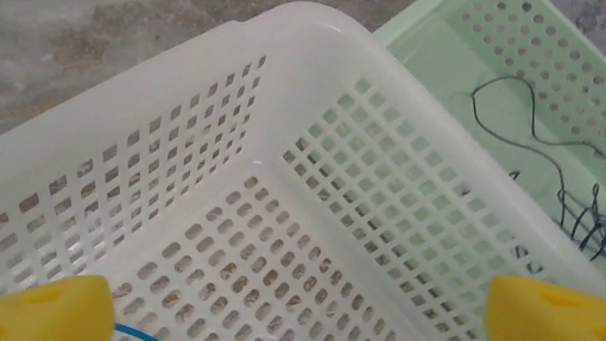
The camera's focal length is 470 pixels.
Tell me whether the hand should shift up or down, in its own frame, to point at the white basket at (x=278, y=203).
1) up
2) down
2) down
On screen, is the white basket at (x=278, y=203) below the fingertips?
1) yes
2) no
2) no
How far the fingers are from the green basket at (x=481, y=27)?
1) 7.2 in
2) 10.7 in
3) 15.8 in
3) 15.8 in
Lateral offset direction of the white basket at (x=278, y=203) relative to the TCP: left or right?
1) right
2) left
2) left
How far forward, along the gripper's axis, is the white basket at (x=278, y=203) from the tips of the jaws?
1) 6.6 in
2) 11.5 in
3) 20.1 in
1) 6.6 in
